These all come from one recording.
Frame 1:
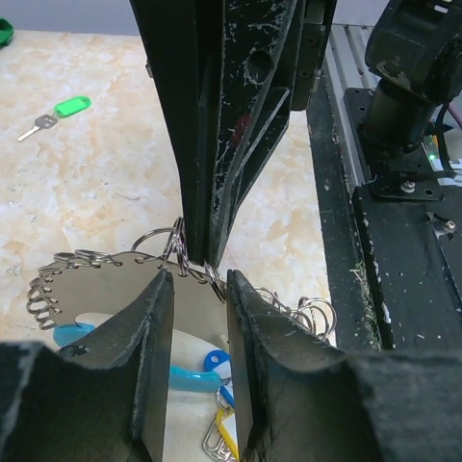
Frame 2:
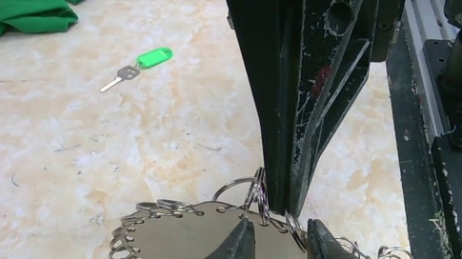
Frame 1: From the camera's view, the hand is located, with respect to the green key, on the right.
